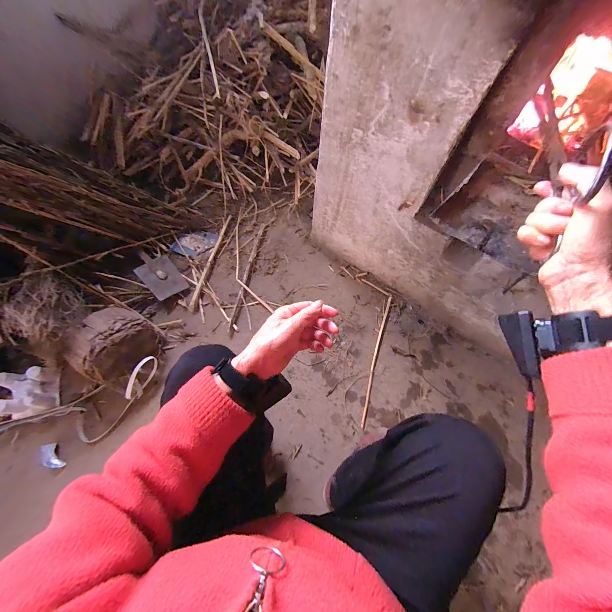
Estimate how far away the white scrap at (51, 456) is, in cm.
68.3
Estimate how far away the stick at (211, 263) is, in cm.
90.0
